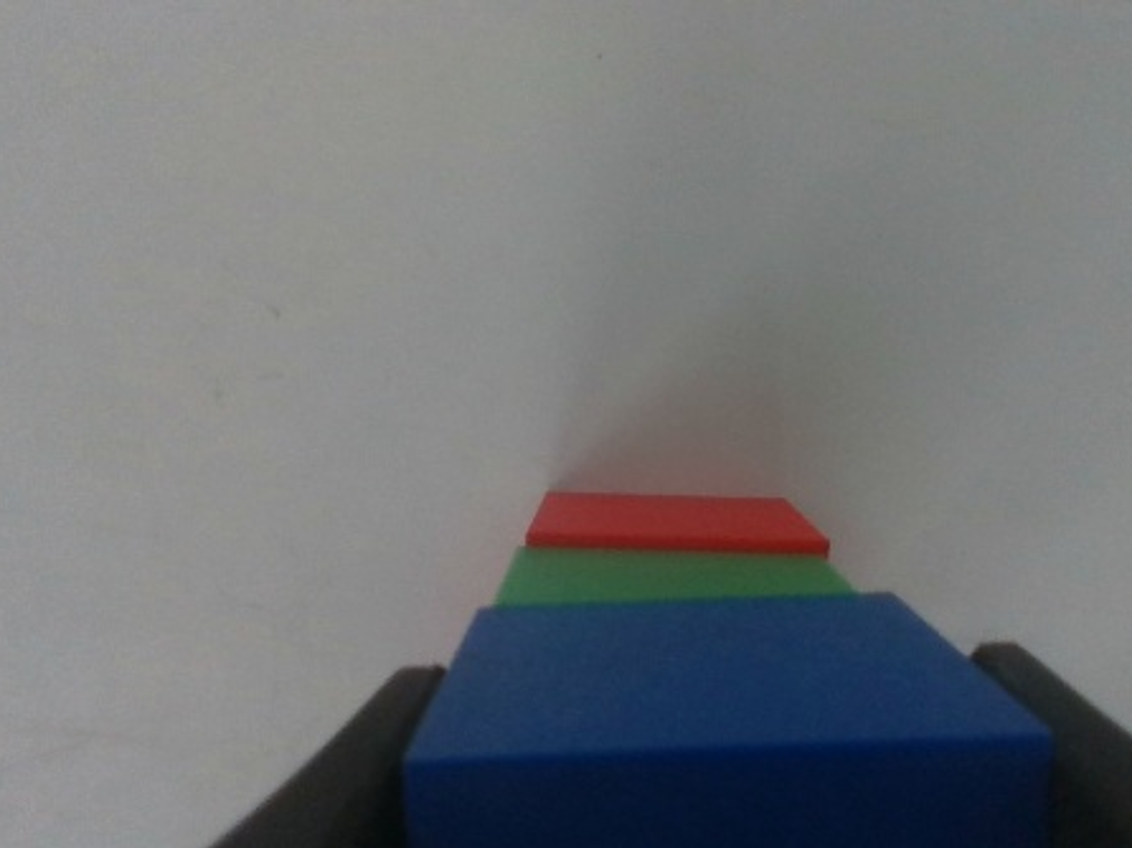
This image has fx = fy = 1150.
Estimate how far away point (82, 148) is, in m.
0.229
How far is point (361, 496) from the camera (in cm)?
23.9
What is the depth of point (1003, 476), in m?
0.250
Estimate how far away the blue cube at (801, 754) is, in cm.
9.7
